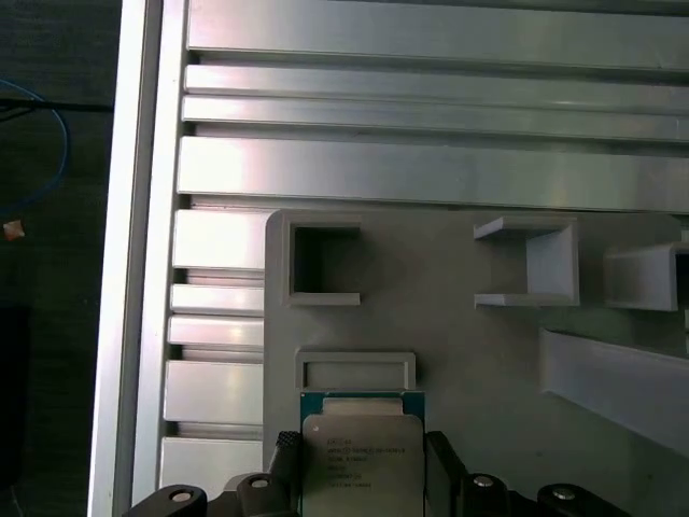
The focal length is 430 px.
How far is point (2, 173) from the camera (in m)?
1.09
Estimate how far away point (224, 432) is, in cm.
22.1
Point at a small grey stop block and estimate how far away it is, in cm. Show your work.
Pixel: (349, 367)
Opposite edges: (296, 370), (415, 370)
Size in the image = 415 - 296 = 119 px
True size ≈ 5.7 cm
Depth = focal length * true size / size in the image = 430 * 5.7 / 119 = 20.6 cm
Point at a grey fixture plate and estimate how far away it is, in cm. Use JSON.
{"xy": [484, 367], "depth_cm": 21.6}
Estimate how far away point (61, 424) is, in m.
1.05
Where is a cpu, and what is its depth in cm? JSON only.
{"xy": [361, 478], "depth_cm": 13.9}
